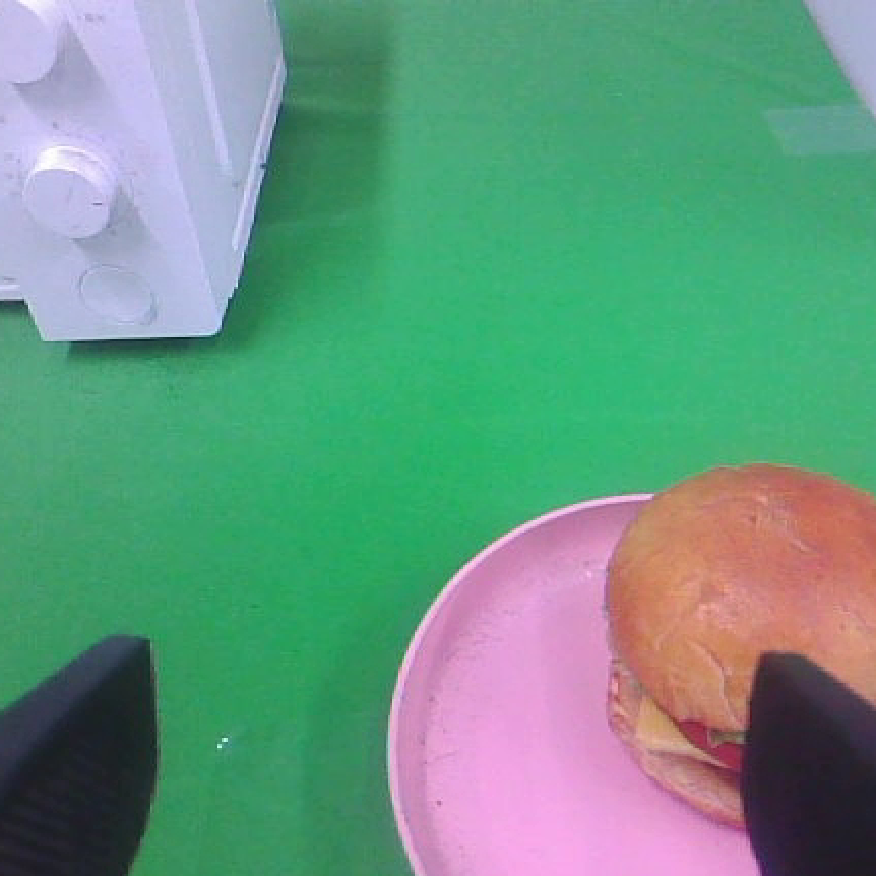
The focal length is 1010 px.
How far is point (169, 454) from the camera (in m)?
0.478
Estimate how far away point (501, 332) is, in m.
0.523
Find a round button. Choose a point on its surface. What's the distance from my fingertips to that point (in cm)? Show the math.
Where the fingertips would meet: at (461, 714), depth ≈ 12.0 cm
Round button: at (114, 293), depth ≈ 49.0 cm
Forward = object depth - fingertip depth = 49.0 - 12.0 = 37.0 cm
Right of the fingertips ≈ -16.6 cm
Down from the fingertips ≈ -10.7 cm
Distance = √(forward² + right² + down²) = √(37.0² + (-16.6)² + (-10.7)²) = 41.9 cm
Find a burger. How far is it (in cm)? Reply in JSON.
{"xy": [751, 559], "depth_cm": 31.0}
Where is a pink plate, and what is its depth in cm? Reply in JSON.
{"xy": [555, 862], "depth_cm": 34.5}
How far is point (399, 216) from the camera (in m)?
0.593
